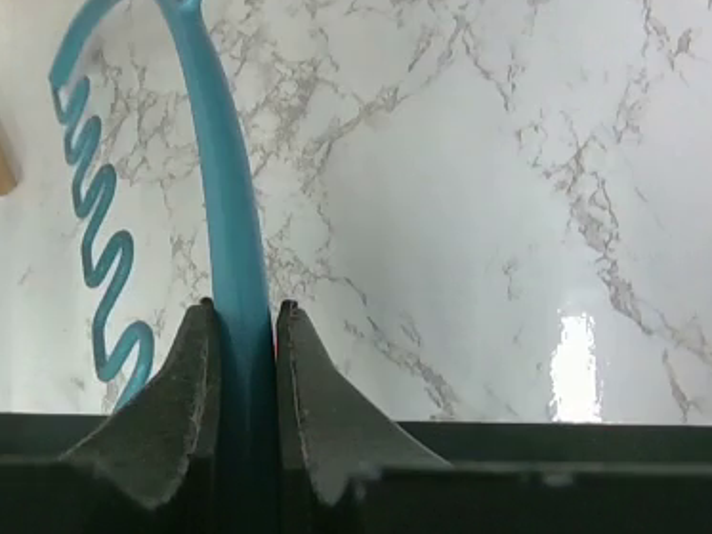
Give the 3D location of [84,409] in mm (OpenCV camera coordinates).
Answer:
(-151, 79, 405)

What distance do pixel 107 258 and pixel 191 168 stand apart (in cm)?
6.9

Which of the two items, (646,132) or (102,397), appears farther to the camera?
(102,397)

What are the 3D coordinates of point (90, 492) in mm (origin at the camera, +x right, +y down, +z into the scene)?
(-13, 11, 35)

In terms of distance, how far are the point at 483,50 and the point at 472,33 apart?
0.011 metres

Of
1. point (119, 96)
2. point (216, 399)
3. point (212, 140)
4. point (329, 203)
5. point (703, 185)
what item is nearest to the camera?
point (216, 399)

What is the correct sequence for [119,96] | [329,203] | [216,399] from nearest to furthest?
[216,399] → [329,203] → [119,96]

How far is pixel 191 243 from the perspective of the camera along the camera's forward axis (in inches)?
15.71

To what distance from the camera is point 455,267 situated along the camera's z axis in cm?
37.0

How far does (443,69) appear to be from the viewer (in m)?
0.378

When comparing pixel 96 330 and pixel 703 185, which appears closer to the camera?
pixel 703 185

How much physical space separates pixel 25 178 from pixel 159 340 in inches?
5.19

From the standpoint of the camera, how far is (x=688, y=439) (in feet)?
1.139

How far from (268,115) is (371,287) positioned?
107mm

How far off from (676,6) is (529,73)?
71 millimetres

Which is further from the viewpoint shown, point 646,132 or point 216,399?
point 646,132

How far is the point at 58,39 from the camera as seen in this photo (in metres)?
0.426

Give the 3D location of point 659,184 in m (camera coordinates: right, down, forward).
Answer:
(0.136, -0.038, 0.354)

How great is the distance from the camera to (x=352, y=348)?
37.8cm

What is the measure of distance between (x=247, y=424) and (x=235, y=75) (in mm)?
314

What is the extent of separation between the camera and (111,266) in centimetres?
40.8

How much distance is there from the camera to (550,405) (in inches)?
14.08

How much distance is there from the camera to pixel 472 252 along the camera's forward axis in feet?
1.210
